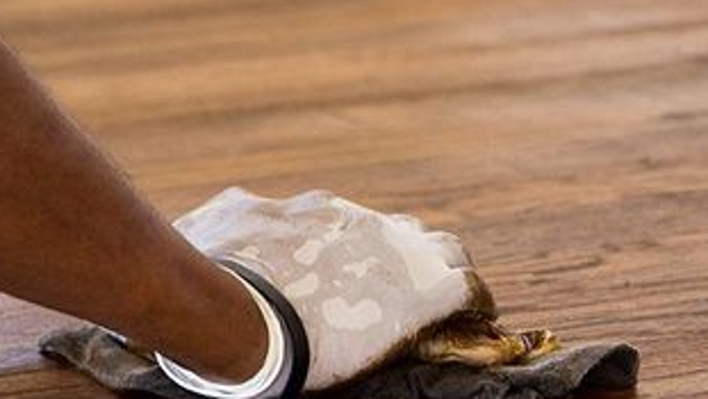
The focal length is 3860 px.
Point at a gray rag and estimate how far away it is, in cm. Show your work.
Location: (381, 381)
Edges: (44, 354), (631, 381)
Size in the image = √((631 − 44)² + (381 − 354)²) = 588 px
True size ≈ 25.0 cm
Distance = focal length × true size / size in the image = 3860 × 25.0 / 588 = 164.1 cm
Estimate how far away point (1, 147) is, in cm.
153.5
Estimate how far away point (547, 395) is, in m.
1.632
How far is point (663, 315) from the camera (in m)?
1.768
